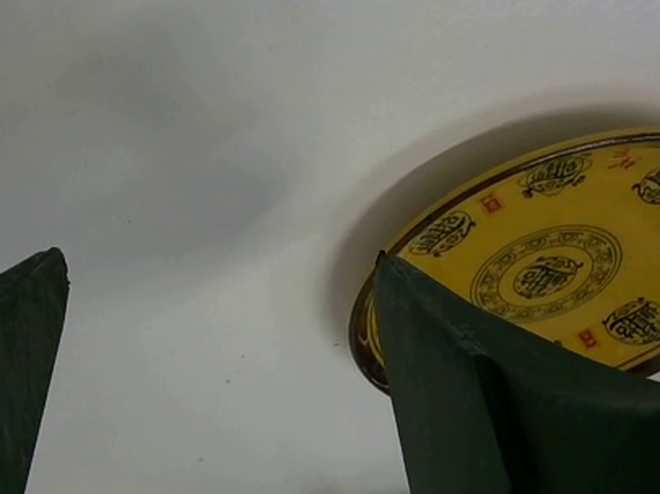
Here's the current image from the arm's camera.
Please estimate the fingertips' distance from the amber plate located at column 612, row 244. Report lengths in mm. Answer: approx. 153 mm
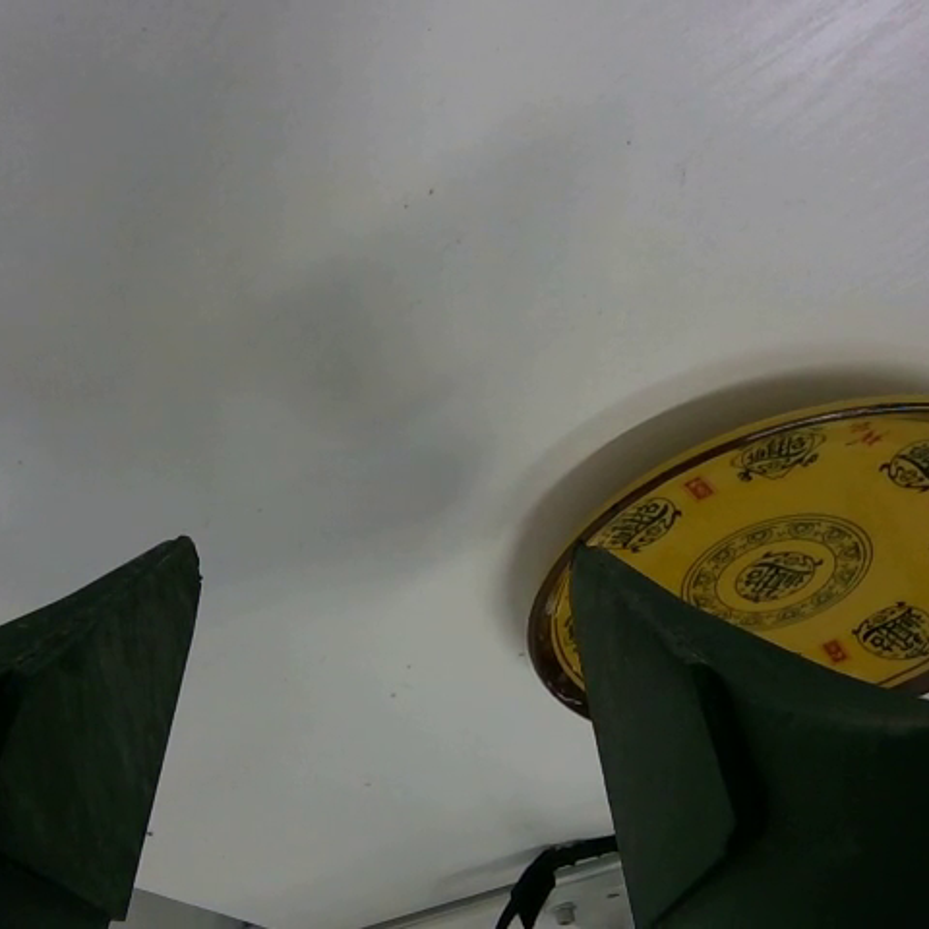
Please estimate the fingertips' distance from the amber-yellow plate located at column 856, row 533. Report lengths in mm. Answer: approx. 144 mm
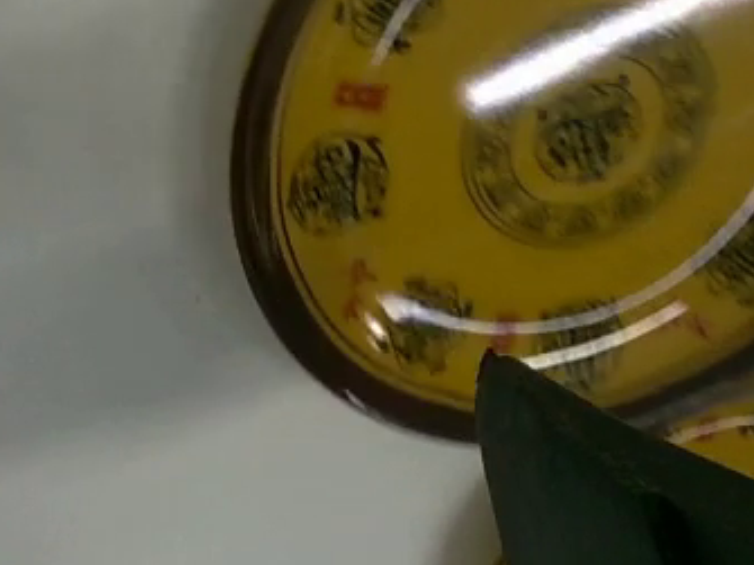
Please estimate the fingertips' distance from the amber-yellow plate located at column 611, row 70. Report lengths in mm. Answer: approx. 96 mm
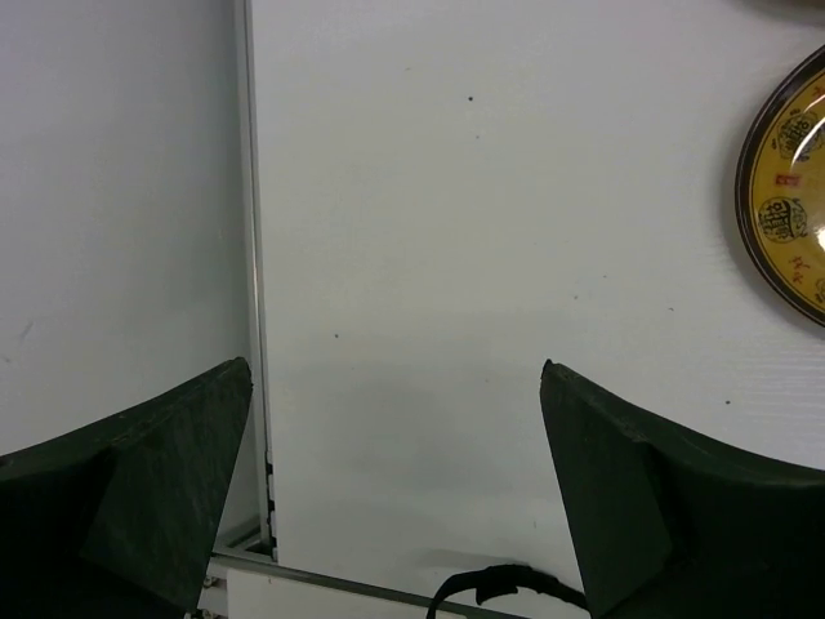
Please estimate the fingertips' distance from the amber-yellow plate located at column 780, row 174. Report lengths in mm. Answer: approx. 210 mm
